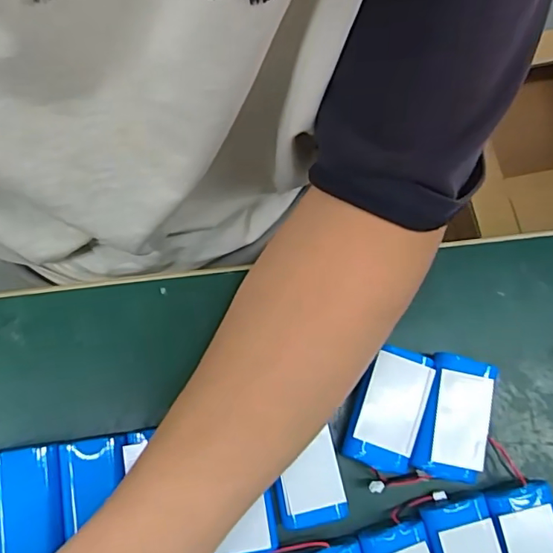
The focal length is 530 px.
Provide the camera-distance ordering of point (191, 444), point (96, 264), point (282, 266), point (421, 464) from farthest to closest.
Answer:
point (96, 264)
point (421, 464)
point (282, 266)
point (191, 444)

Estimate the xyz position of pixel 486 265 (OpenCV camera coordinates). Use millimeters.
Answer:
(132, -6, 348)

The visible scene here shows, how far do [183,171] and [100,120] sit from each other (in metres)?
0.06

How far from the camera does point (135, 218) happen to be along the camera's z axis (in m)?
0.37

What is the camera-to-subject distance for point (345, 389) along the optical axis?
260mm

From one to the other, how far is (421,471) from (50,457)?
0.668 ft

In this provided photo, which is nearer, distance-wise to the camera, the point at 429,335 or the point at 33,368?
the point at 33,368

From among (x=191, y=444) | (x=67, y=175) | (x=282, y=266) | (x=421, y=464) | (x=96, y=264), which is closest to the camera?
(x=191, y=444)

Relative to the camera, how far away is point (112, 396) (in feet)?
0.98

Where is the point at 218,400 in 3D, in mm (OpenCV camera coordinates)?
(-26, 55, 234)

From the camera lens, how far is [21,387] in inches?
11.49

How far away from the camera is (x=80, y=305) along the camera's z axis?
0.31 meters

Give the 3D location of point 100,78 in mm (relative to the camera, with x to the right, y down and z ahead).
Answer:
(-89, -100, 270)

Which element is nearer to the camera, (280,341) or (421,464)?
(280,341)

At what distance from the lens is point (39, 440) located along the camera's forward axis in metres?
0.28

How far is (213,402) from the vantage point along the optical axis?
23.4 centimetres

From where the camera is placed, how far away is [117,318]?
1.022ft

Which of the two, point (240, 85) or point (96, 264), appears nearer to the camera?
point (240, 85)

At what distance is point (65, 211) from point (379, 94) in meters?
0.23

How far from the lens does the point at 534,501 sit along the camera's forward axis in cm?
29.2

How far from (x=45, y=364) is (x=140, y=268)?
0.573 ft

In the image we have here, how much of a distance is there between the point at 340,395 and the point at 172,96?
0.576 ft

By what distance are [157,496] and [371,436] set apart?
0.13 metres
